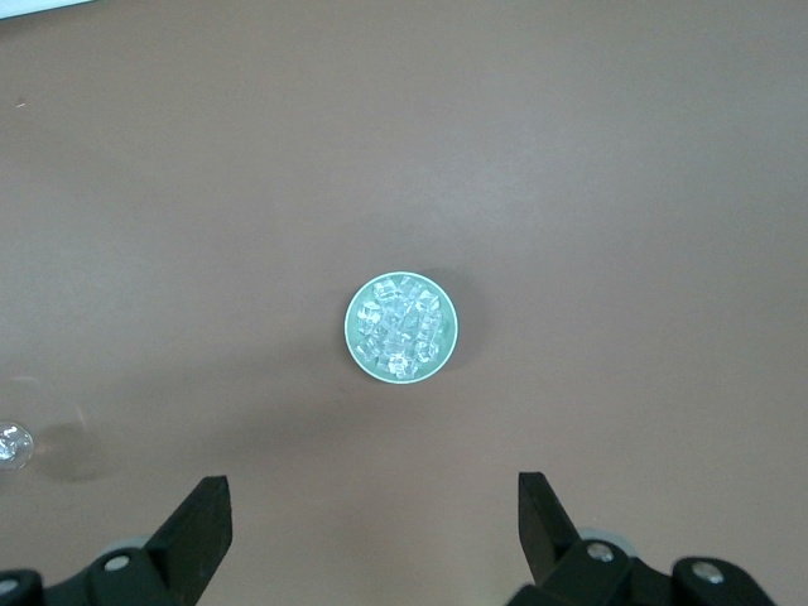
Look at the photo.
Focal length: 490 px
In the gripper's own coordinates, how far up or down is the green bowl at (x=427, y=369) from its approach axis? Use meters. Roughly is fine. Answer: 0.07 metres down
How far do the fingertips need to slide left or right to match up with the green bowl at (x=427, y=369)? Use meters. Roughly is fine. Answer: 0.04 metres right
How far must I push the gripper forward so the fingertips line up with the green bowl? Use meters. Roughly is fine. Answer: 0.42 metres
